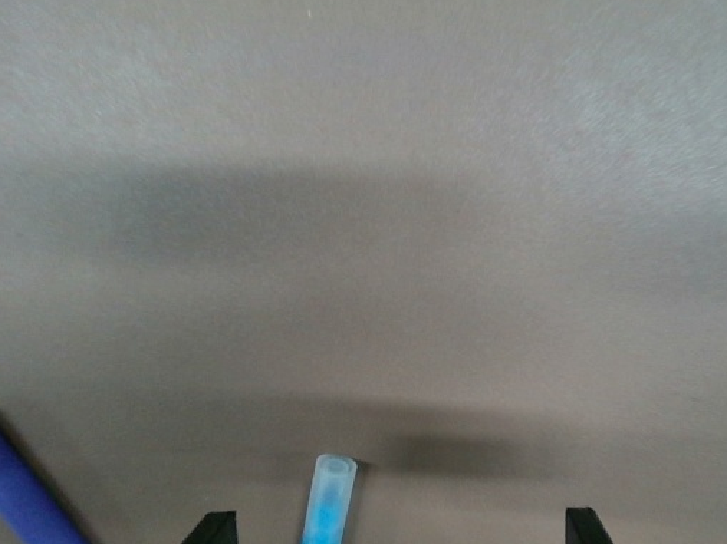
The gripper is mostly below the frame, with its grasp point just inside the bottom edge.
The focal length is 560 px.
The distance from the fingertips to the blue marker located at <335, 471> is 5 cm.
